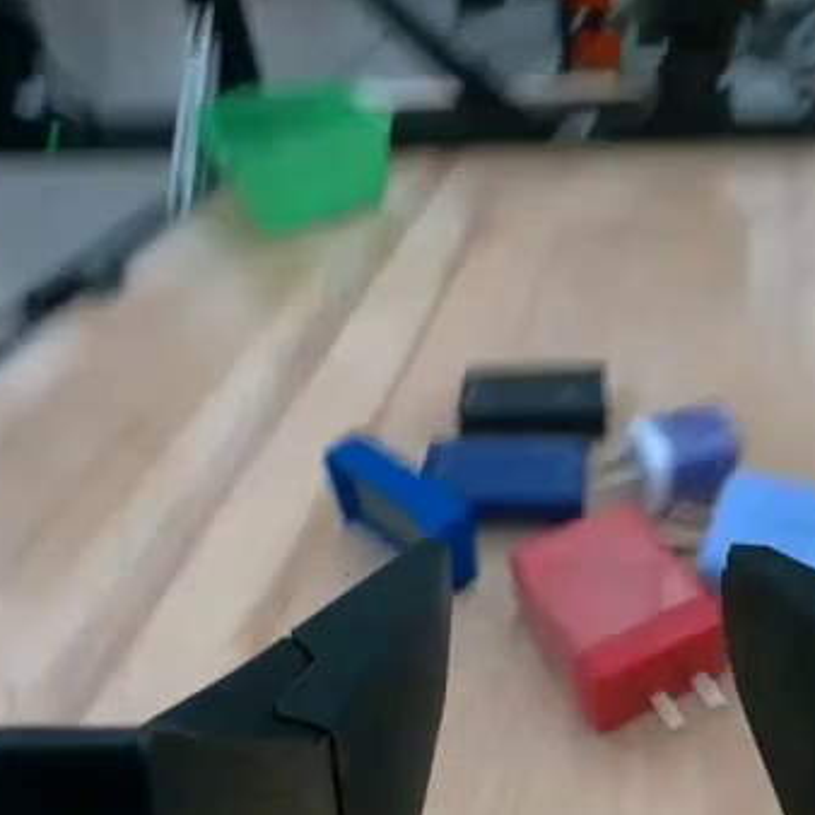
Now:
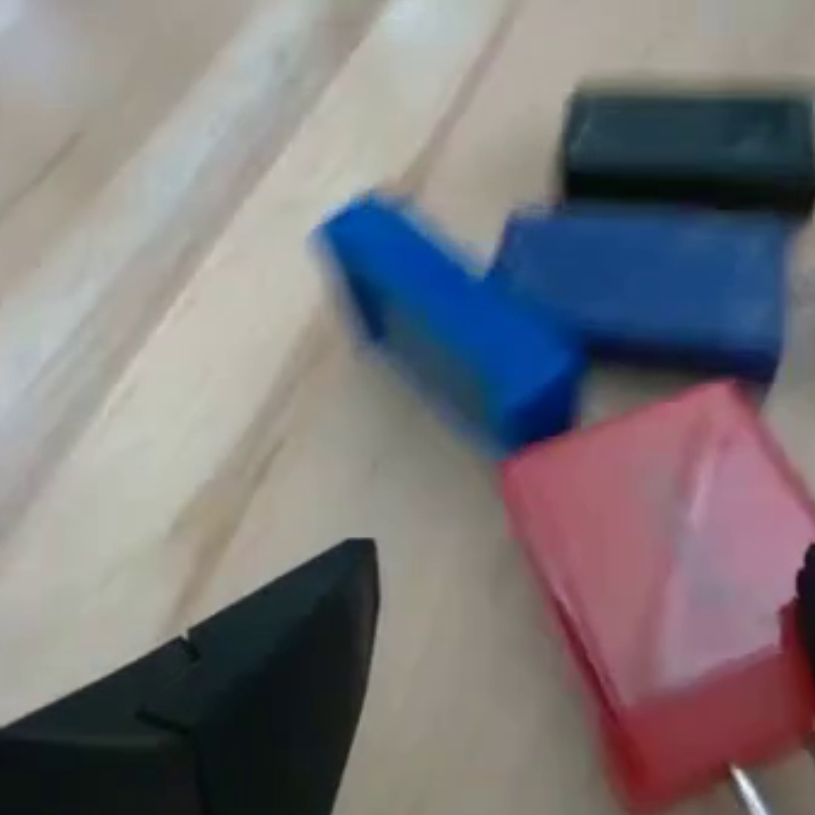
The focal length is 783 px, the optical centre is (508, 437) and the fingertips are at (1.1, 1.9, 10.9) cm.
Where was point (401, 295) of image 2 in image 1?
[374, 484]
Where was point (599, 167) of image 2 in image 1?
[481, 413]
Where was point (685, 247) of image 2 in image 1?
[531, 451]
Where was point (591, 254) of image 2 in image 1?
[479, 459]
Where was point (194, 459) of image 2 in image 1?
[242, 597]
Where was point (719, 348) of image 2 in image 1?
[553, 502]
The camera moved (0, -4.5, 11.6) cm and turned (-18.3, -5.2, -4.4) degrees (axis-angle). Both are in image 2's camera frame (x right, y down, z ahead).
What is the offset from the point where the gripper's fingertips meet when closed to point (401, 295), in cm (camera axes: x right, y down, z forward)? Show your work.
Match in image 1: (374, 484)
Lens distortion: small
With the camera's turn undone = (374, 484) rotated by (18.3, 5.2, 4.4) degrees = (450, 222)
Disparity in y = 222 - 295 = -73 px
Pixels from centre = 222 - 437 = -215 px
Depth = (focal length * move down - pixels from centre * move ahead) / disparity = (783 * (-4.5) - (-215) * 11.6) / (-73) = (-3523.5 - (-2494)) / (-73) = -1029.5 / (-73) = 14.1 cm
Right of the camera = (x - centre x) * depth / focal length = (401 - 508) * 14.1 / 783 = -1.9 cm
Down from the camera = (y - centre y) * depth / focal length = (295 - 437) * 14.1 / 783 = -2.6 cm
Offset = (right, down, depth) - fingertips = (-1.9, -2.6, 14.1) - (1.1, 1.9, 10.9) = (-3.0, -4.5, 3.2) cm
Would the fingertips close on that exact spot? no
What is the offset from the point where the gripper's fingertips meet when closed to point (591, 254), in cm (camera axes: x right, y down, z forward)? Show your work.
Match in image 1: (479, 459)
Lens distortion: small
With the camera's turn undone = (479, 459) rotated by (18.3, 5.2, 4.4) degrees = (559, 203)
Disparity in y = 203 - 254 = -51 px
Pixels from centre = 203 - 437 = -234 px
Depth = (focal length * move down - pixels from centre * move ahead) / disparity = (783 * (-4.5) - (-234) * 11.6) / (-51) = (-3523.5 - (-2714.4)) / (-51) = -809.1 / (-51) = 15.9 cm
Right of the camera = (x - centre x) * depth / focal length = (591 - 508) * 15.9 / 783 = 1.7 cm
Down from the camera = (y - centre y) * depth / focal length = (254 - 437) * 15.9 / 783 = -3.7 cm
Offset = (right, down, depth) - fingertips = (1.7, -3.7, 15.9) - (1.1, 1.9, 10.9) = (0.6, -5.6, 5.0) cm
Would the fingertips close on that exact spot? no
